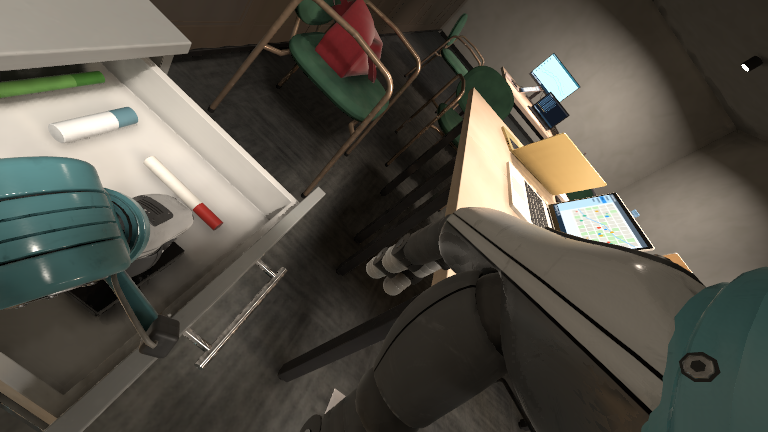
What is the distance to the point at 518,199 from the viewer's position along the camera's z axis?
3.007ft

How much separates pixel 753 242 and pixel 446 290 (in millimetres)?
6869

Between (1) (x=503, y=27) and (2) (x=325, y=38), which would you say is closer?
(2) (x=325, y=38)

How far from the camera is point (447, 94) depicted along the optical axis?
4351mm

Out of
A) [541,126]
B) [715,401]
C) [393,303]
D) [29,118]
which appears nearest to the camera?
[715,401]

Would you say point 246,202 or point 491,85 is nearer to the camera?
point 246,202

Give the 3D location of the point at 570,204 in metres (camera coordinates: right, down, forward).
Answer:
(0.656, -0.040, 1.100)

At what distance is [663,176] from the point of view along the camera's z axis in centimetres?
668.8

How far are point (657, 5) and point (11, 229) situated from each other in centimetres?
835.7

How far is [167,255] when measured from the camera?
39.7 cm

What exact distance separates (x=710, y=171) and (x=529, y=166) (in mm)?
7262

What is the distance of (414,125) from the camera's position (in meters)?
2.841

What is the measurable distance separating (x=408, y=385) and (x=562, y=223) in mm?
1107

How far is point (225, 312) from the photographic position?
36.88 inches

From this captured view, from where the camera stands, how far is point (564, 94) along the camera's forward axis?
11.696 feet

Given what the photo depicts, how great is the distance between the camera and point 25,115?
387 millimetres

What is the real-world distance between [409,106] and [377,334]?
2695 mm

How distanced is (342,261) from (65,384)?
1.077 metres

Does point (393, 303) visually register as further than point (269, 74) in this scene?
No

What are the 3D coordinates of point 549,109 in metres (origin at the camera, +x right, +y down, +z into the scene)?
(1.683, -1.083, 3.179)

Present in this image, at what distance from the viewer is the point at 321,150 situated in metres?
1.687

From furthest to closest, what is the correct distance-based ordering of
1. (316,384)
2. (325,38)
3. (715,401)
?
1. (325,38)
2. (316,384)
3. (715,401)

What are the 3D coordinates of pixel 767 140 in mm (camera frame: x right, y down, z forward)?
(6679, -1315, 5444)
